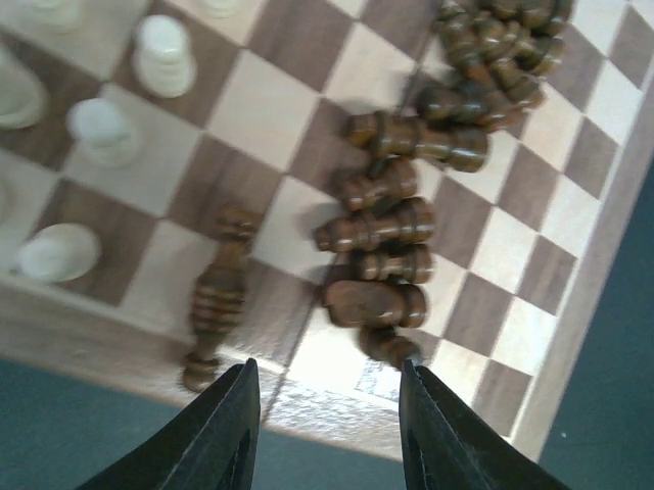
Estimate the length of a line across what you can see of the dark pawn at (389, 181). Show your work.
True span: about 2.7 cm
Edge pixels: (340, 194), (416, 174)
Apparent span = sqrt((416 - 340)^2 + (194 - 174)^2) = 79 px
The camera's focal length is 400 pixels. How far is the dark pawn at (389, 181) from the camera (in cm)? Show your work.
Distance = focal length * true span / apparent span = 400 * 2.7 / 79 = 13.7 cm
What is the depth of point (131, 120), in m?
0.118
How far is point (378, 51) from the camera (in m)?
0.146
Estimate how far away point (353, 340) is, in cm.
15.2
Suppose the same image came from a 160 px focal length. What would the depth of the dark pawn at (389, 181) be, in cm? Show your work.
Distance = focal length * true span / apparent span = 160 * 2.7 / 79 = 5.5 cm
